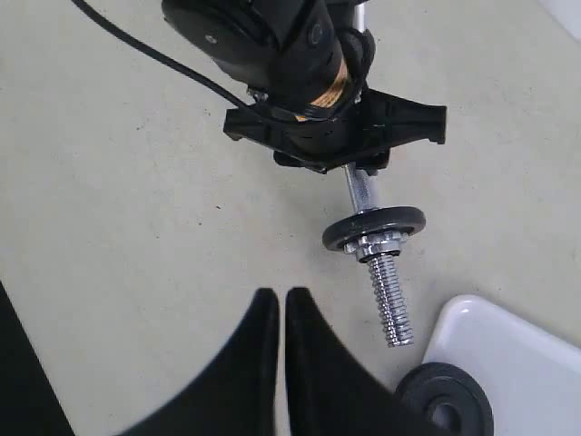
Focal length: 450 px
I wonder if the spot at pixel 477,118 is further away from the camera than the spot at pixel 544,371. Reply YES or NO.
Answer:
YES
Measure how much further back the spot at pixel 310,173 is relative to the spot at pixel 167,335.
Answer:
7.5 cm
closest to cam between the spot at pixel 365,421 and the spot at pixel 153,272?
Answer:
the spot at pixel 365,421
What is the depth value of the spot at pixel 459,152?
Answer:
51.0 cm
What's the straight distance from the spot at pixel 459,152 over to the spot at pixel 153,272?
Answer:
35.4 cm
